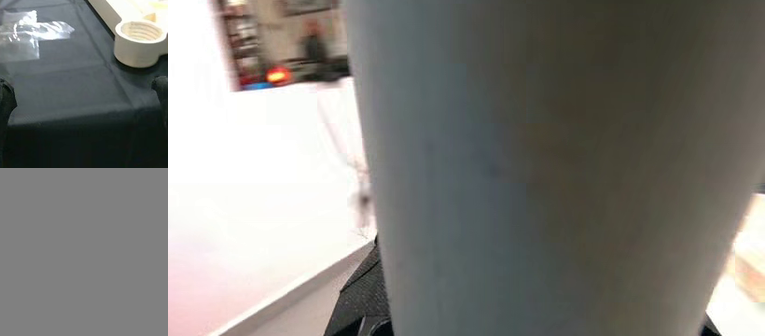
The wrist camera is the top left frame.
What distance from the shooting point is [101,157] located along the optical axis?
229 millimetres

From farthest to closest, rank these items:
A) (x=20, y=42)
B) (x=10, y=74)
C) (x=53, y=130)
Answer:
(x=20, y=42) > (x=10, y=74) > (x=53, y=130)

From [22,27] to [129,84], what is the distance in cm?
19.0

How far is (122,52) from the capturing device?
0.263 metres

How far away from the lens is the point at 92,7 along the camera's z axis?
0.405m

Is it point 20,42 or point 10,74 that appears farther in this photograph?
point 20,42

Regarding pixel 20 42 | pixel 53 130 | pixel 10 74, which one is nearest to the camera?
pixel 53 130

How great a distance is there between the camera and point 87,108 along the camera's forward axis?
213 mm

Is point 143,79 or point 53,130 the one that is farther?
point 143,79

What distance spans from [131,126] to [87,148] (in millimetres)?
46

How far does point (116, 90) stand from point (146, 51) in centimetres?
5.5

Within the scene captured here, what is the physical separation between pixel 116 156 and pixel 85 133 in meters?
0.046

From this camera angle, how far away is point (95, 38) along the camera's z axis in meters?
0.319

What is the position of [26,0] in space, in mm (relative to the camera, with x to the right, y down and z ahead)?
(-112, -162, 422)

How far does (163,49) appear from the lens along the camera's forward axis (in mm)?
274

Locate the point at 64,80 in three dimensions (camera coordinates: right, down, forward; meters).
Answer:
(-0.022, -0.004, 0.244)

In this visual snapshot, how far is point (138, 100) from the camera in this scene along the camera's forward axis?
227 millimetres

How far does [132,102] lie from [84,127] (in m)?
0.055

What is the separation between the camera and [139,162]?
0.244m

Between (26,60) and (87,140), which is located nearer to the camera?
(87,140)

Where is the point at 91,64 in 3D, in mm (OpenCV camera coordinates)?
(9, -24, 270)

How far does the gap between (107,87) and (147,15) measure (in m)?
0.129

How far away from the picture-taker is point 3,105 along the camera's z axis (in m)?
0.087
